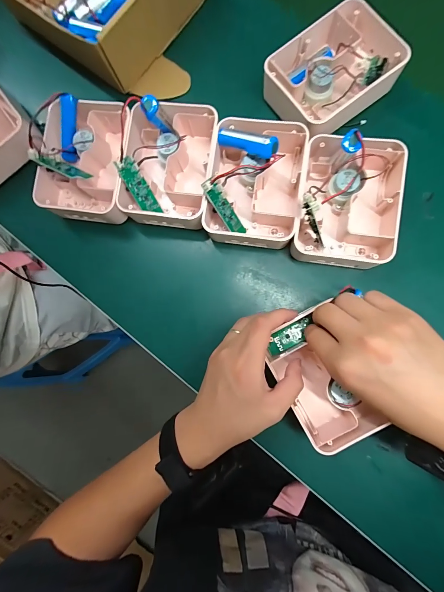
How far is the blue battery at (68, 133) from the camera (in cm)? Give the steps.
Edges: (68, 93), (70, 163)
Physical span ~ 8.0 cm
Span in pixels = sqrt((70 - 68)**2 + (163 - 93)**2) = 70 px
Focal length ~ 280 px
Distance = focal length * physical span / span in pixels = 280 * 8.0 / 70 = 32.0 cm
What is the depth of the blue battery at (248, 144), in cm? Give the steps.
Edges: (217, 140), (278, 149)
Physical span ~ 6.3 cm
Span in pixels = sqrt((278 - 217)**2 + (149 - 140)**2) = 62 px
Distance = focal length * physical span / span in pixels = 280 * 6.3 / 62 = 28.5 cm
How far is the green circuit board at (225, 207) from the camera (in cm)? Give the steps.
Edges: (207, 180), (236, 232)
Physical span ~ 6.5 cm
Span in pixels = sqrt((236 - 207)**2 + (232 - 180)**2) = 60 px
Distance = focal length * physical span / span in pixels = 280 * 6.5 / 60 = 30.3 cm
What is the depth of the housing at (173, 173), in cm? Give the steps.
Edges: (177, 103), (158, 226)
Physical span ~ 14.3 cm
Span in pixels = sqrt((177 - 158)**2 + (226 - 103)**2) = 124 px
Distance = focal length * physical span / span in pixels = 280 * 14.3 / 124 = 32.3 cm
